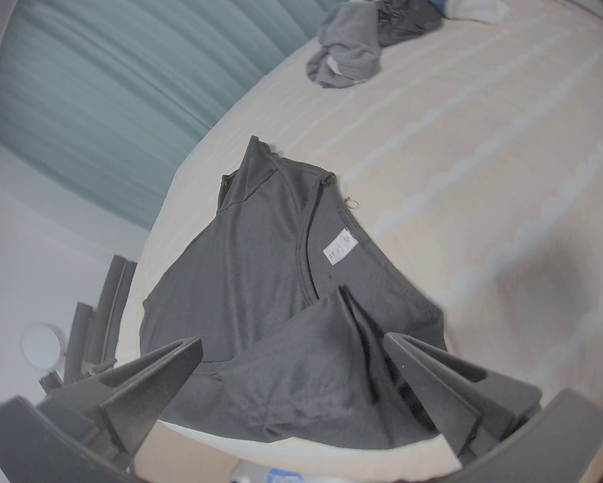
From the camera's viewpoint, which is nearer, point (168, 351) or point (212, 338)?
point (168, 351)

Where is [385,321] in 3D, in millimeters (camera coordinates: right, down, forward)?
(61, 57, 131)

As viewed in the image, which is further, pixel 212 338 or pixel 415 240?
pixel 212 338

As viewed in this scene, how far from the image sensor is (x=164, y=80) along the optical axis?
0.966 metres

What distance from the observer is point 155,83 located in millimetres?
959

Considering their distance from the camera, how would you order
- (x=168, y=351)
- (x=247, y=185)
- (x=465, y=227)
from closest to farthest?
1. (x=168, y=351)
2. (x=465, y=227)
3. (x=247, y=185)

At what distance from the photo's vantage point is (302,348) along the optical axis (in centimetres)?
15.7

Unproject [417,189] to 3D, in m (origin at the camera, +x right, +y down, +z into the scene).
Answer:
(0.104, -0.046, 0.160)

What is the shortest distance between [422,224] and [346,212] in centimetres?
7.2

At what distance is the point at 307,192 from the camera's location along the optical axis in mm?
237

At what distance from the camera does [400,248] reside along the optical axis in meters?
0.151

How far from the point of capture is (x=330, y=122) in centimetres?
28.1

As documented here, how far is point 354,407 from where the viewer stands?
11.2 centimetres

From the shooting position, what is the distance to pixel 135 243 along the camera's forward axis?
1924 mm

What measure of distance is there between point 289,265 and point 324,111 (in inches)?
10.75

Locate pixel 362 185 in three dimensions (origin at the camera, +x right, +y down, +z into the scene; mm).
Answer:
(64, -58, 199)

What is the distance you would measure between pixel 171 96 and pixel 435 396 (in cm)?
181.3

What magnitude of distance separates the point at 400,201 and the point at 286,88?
57.6cm

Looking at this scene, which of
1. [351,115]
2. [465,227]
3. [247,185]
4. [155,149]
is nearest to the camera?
[465,227]

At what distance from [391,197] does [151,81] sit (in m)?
1.766

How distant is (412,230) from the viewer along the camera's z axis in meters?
0.150

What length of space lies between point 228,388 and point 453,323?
0.227m
